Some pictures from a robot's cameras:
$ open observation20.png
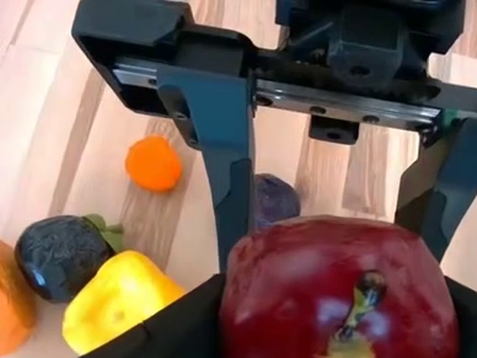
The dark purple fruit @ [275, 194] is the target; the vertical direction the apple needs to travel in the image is up.
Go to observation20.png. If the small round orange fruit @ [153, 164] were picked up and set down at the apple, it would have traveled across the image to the right.
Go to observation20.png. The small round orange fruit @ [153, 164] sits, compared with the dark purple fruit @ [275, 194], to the left in the photo.
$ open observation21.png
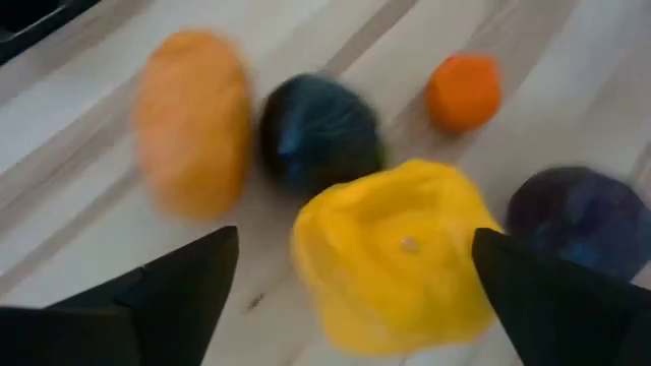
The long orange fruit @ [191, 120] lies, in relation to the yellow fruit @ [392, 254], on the left side of it in the image.
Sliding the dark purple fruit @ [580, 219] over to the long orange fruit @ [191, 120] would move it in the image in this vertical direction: up.
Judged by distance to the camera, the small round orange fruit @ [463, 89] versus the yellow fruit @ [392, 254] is farther.
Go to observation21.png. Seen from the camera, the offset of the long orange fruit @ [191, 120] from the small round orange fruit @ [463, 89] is 12.5 centimetres to the left, 2.4 centimetres down and 4.3 centimetres back.
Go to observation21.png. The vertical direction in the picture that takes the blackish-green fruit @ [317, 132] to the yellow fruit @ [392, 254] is down.
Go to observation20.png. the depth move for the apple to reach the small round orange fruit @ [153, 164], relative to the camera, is farther
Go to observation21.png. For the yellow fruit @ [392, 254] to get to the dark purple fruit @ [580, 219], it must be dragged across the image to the right.
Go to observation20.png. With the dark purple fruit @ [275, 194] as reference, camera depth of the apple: closer.
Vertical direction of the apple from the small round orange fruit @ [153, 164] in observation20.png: down
